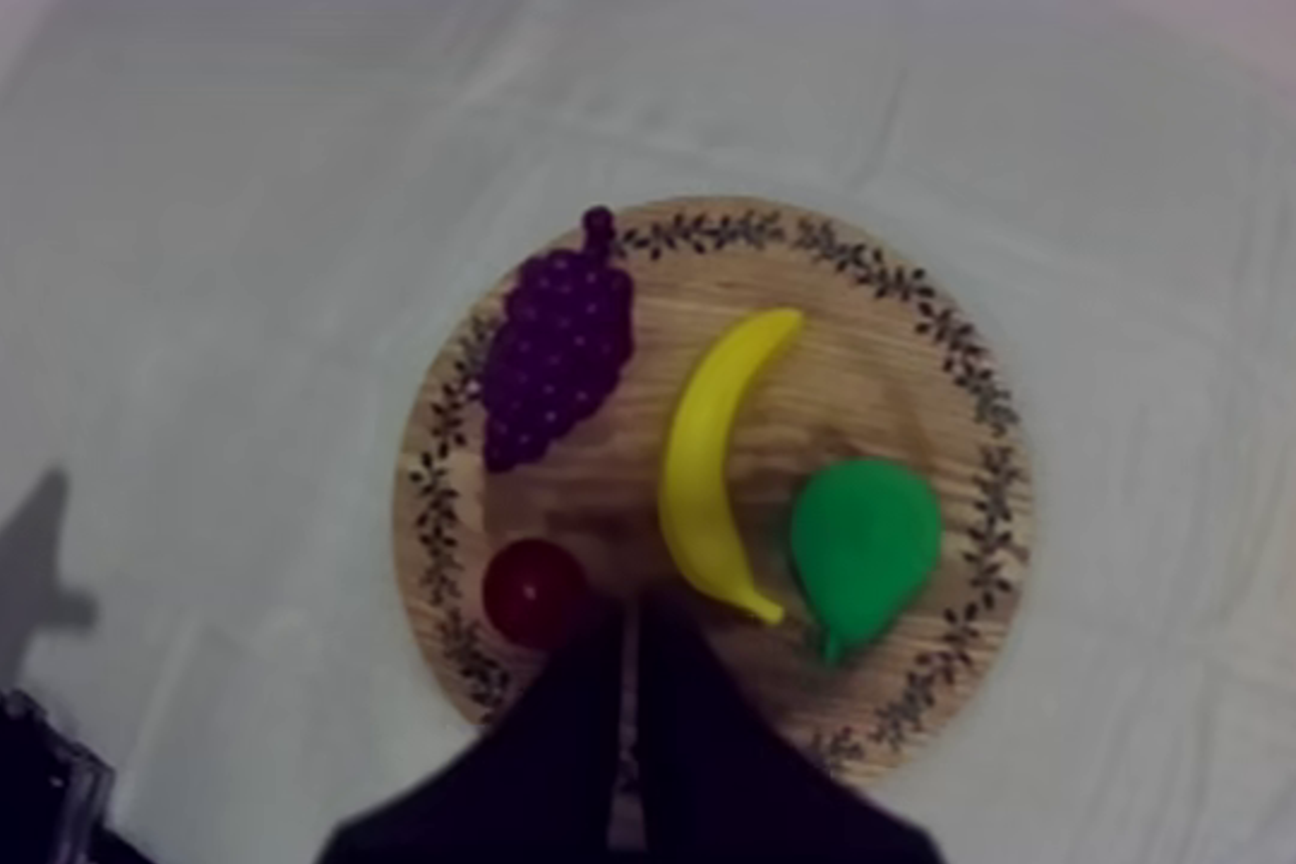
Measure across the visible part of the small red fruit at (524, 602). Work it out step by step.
Real span ≈ 4.6 cm
Edges: (497, 630), (570, 557)
Span in pixels = √((570 - 497)² + (630 - 557)²) = 103 px
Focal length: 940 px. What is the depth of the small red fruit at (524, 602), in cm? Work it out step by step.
Depth = focal length × real span / span in pixels = 940 × 4.6 / 103 = 42.0 cm
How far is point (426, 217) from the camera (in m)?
0.492
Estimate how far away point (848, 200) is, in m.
0.469
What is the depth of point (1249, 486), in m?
0.416
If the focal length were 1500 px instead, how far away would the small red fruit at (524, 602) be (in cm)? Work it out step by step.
Depth = focal length × real span / span in pixels = 1500 × 4.6 / 103 = 67.0 cm
